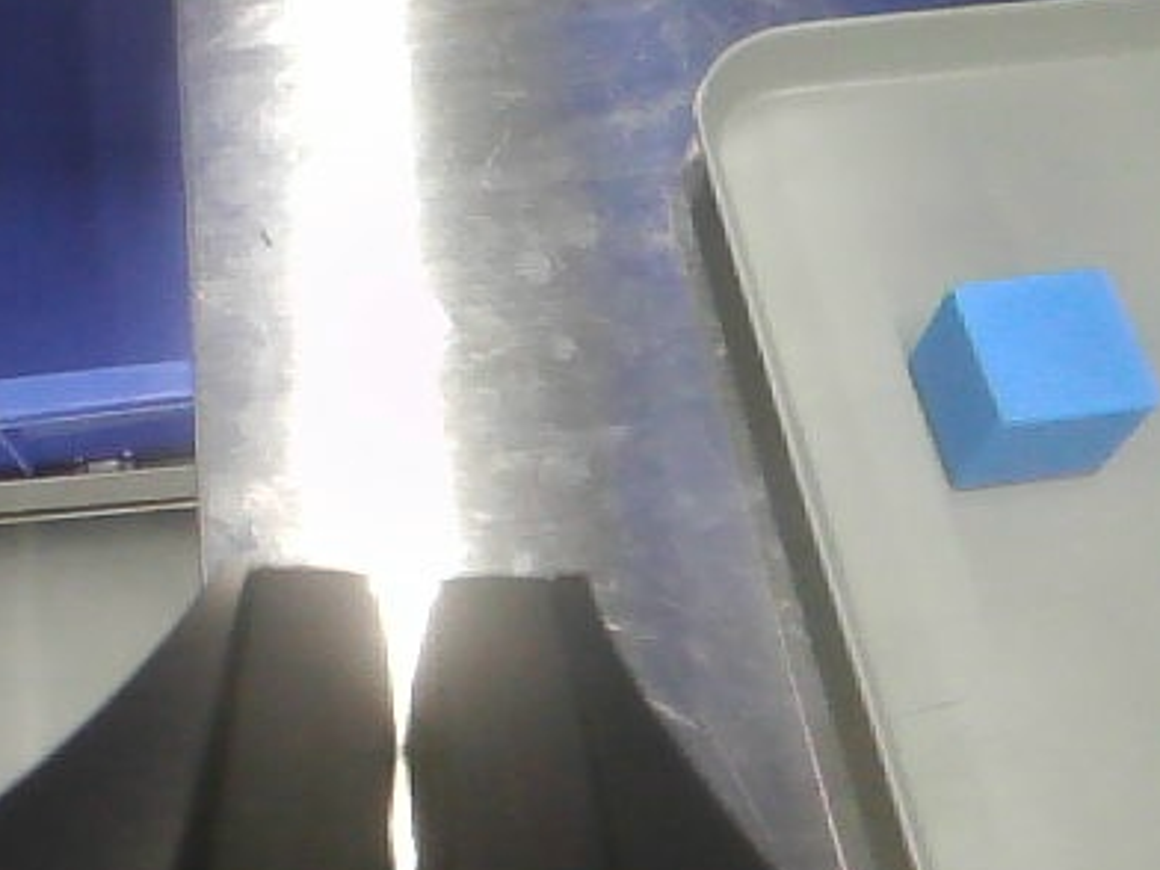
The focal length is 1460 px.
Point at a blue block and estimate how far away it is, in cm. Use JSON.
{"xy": [1031, 371], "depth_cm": 30.7}
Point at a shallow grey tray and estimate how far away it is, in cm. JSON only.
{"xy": [1096, 658], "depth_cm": 31.4}
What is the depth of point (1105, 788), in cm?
30.0
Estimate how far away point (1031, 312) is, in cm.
31.5
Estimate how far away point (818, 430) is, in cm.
34.0
